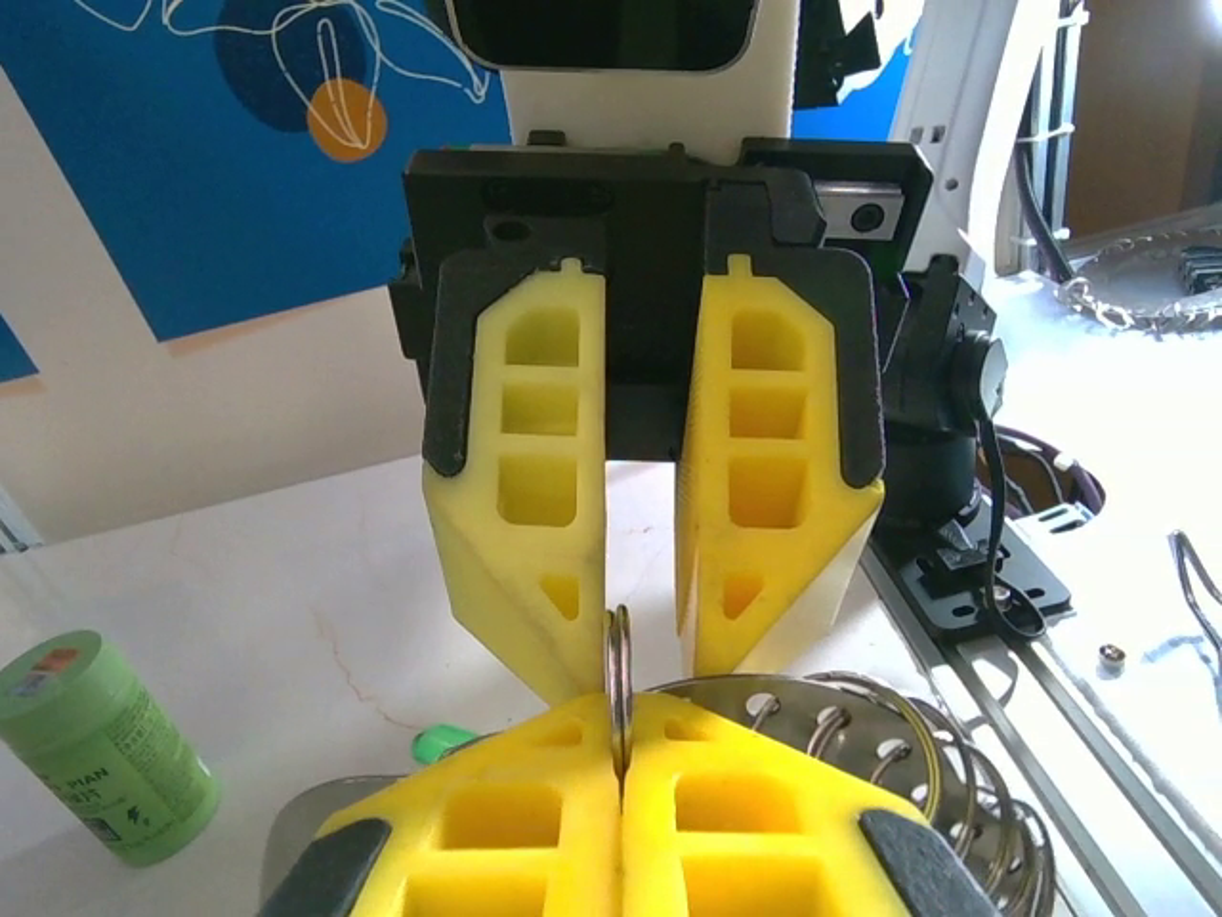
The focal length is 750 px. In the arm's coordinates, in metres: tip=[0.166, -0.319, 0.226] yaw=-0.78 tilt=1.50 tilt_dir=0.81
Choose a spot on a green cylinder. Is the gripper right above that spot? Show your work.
Green cylinder: pixel (83, 725)
Spot straight below the gripper: (624, 737)
Offset right in the image: about -0.259 m
Offset up in the image: about 0.149 m
Image right, in the arm's axes = (cos(yaw), sin(yaw)) = (cos(-0.78), sin(-0.78)) = (0.711, -0.703)
Image up, in the arm's axes = (-sin(yaw), cos(yaw)) = (0.703, 0.711)
Move = offset right * image right + offset up * image up = -0.259 * (0.711, -0.703) + 0.149 * (0.703, 0.711) = (-0.079, 0.288) m
Target = tip + move = (0.166, -0.319) + (-0.079, 0.288) = (0.087, -0.031) m
Length of the move = sqrt((-0.079)^2 + 0.288^2) = 0.299 m
Lined up (within 0.02 m)? 0.299 >= 0.02, so no
